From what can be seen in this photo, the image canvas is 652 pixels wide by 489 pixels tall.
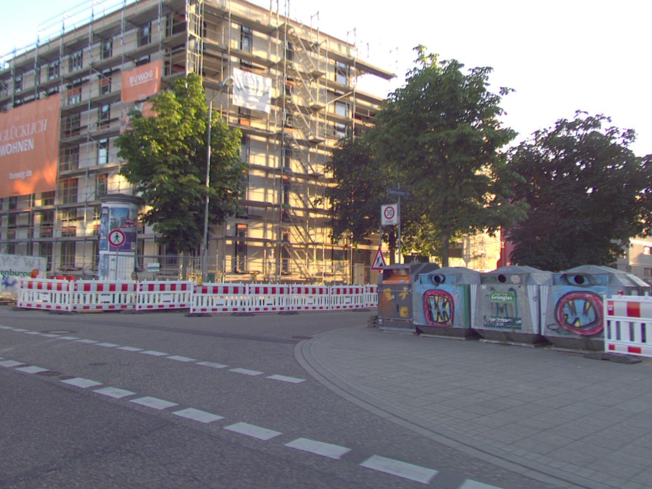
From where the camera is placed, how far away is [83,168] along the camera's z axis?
3011cm

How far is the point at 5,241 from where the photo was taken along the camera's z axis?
34.9m

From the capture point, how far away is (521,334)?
10.2 metres

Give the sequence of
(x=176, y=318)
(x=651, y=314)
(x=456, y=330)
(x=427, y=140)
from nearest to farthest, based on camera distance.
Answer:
1. (x=651, y=314)
2. (x=456, y=330)
3. (x=427, y=140)
4. (x=176, y=318)

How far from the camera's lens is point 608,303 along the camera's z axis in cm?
878

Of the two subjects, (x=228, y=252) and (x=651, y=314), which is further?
(x=228, y=252)

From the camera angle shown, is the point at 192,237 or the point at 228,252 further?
the point at 228,252

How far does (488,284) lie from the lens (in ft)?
35.2

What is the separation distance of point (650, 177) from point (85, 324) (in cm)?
1919

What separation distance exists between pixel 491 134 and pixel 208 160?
37.4 feet

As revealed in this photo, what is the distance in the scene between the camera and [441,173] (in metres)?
16.1

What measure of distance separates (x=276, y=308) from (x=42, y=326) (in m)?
8.13

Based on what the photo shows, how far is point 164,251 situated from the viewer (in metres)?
25.1

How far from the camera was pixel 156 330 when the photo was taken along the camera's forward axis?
12.1 m

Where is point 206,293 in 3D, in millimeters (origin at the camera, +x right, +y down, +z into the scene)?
(-4034, 1602, 16224)

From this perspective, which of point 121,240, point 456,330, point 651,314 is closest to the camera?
point 651,314

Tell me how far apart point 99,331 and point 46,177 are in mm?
23483

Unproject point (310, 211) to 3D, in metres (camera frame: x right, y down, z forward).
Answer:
(-0.94, -1.92, 29.16)

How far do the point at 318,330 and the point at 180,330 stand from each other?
3.85 m

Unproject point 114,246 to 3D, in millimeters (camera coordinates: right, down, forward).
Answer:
(-7439, 67, 16764)

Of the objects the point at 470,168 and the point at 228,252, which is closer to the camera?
the point at 470,168

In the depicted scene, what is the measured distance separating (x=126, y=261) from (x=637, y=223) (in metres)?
20.1

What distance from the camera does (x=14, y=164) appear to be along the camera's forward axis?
106ft
